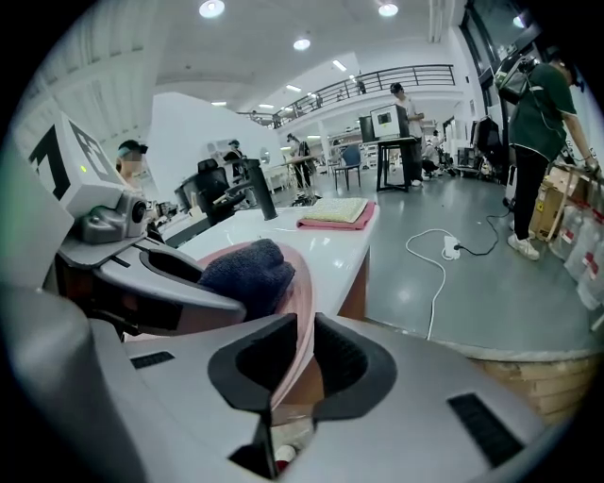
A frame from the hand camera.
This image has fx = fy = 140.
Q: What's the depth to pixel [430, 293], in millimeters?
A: 543
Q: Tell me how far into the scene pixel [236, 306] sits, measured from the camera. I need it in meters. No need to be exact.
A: 0.09
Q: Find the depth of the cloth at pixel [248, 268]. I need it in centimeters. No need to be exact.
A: 12
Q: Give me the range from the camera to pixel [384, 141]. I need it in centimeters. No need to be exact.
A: 153
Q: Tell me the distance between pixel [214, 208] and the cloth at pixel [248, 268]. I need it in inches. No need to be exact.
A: 82
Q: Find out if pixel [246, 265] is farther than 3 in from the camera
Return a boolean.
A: true
